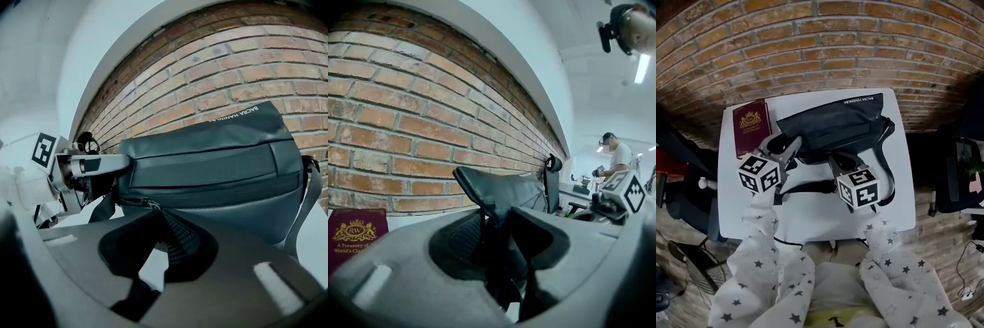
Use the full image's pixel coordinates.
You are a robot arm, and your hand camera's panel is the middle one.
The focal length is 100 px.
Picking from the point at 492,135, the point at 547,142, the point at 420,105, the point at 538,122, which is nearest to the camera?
the point at 420,105

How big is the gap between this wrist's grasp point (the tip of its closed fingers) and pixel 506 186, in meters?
0.039

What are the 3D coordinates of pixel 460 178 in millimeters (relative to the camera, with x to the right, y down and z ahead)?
(-35, 16, 103)

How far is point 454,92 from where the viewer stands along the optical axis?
0.274 meters

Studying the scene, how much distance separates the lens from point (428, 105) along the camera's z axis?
236mm

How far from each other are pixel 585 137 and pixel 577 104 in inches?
37.09

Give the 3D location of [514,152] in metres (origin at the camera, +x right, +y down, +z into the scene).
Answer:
(0.132, -0.066, 0.549)

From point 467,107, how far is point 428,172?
0.255 meters

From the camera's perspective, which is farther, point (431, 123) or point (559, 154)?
point (559, 154)

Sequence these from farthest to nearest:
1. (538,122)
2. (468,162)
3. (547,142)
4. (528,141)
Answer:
(547,142) → (538,122) → (528,141) → (468,162)

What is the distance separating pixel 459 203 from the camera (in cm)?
36.2

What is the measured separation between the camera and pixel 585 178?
224.4 cm

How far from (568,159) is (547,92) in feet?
7.701

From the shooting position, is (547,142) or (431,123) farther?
(547,142)

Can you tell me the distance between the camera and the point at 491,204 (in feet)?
0.332

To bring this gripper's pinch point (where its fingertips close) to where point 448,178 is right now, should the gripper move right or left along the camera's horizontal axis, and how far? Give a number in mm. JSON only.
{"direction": "left", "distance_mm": 166}

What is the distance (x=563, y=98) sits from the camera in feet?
2.494

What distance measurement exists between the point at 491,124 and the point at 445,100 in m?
0.207

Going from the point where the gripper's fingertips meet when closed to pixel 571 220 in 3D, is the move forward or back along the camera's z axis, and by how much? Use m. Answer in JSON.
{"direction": "back", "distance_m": 0.052}

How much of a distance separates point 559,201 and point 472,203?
42.72 inches

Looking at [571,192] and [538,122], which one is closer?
[538,122]

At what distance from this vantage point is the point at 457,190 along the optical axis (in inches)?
13.82

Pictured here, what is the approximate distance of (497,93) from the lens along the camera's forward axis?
0.391 metres

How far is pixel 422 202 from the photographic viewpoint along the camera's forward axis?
269 millimetres

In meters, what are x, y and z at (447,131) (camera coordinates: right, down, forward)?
(-0.145, -0.104, 0.292)

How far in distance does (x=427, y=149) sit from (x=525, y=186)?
0.289 meters

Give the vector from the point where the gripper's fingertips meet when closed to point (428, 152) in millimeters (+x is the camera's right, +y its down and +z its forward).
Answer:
(-207, -86, 156)
